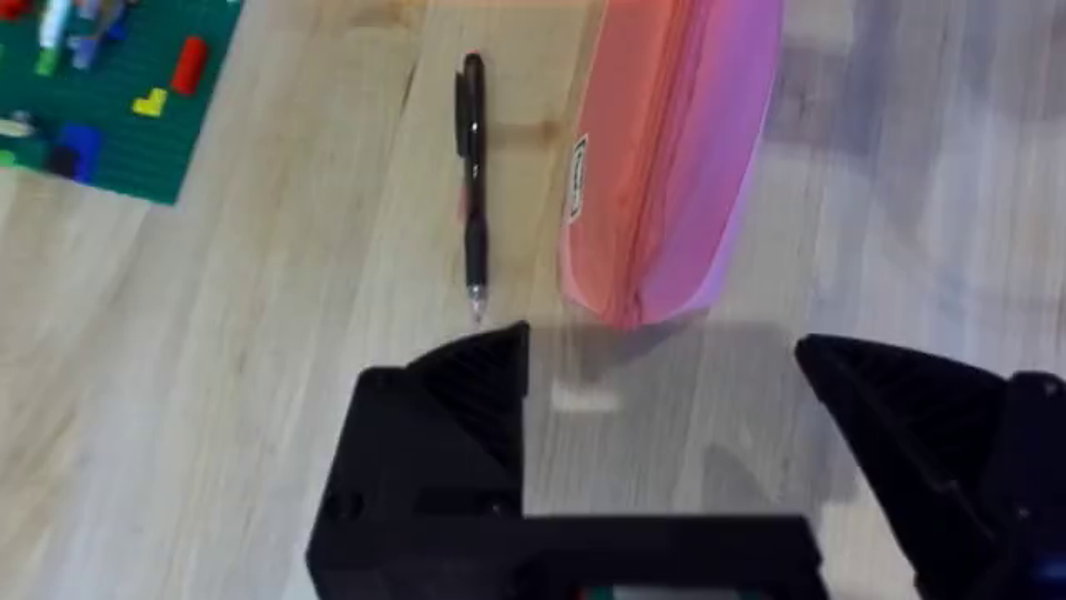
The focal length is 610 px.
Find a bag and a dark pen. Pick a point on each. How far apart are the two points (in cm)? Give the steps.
Bag: pixel (678, 90), depth ≈ 22.7 cm
Dark pen: pixel (472, 132), depth ≈ 32.6 cm
Difference across the image ≈ 8.7 cm
Depth difference = 32.6 − 22.7 = 9.9 cm
Distance = √(difference across the image² + depth difference²) = √(8.7² + 9.9²) = 13.2 cm
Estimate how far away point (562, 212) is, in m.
0.319
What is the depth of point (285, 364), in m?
0.326
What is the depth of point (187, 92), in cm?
35.2
